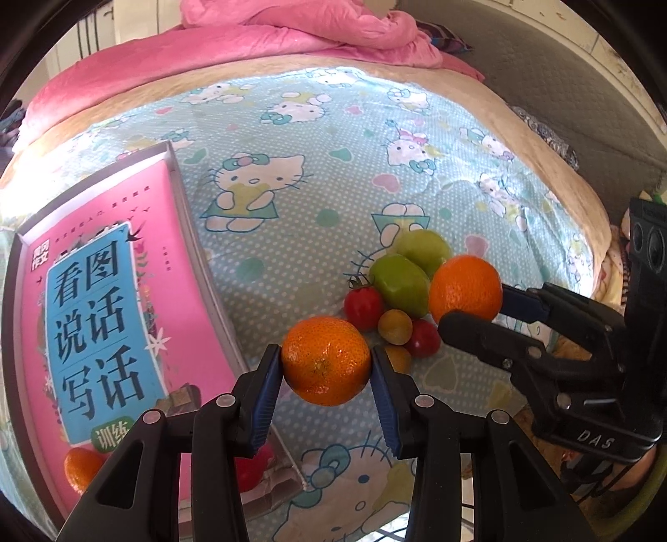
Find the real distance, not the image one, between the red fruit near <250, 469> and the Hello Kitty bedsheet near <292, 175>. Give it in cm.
24 centimetres.
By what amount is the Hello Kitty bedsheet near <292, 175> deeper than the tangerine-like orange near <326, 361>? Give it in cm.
14 centimetres.
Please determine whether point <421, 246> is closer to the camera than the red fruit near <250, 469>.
No.
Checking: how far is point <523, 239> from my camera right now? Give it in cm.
26 centimetres.
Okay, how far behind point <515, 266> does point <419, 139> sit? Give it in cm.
9 centimetres.
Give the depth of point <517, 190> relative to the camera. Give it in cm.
33 centimetres.
